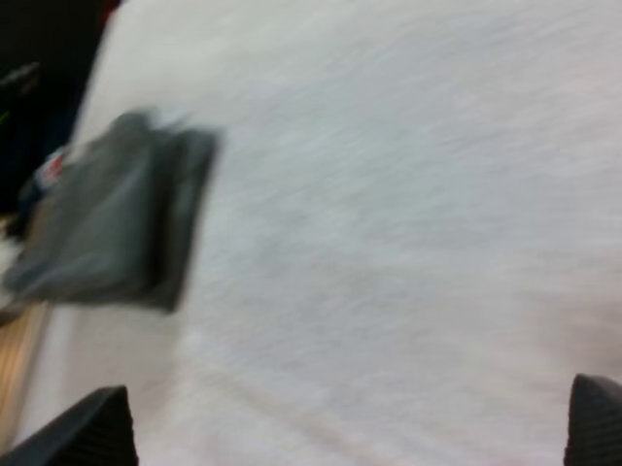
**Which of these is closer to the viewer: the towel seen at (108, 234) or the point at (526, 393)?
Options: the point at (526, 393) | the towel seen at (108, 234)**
the point at (526, 393)

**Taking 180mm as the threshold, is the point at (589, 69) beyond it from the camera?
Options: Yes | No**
Yes

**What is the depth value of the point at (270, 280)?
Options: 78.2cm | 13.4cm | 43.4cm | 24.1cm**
43.4cm

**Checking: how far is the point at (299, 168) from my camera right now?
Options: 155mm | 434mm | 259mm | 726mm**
434mm

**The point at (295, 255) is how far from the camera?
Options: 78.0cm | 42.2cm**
42.2cm

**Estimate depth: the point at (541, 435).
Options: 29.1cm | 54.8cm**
29.1cm

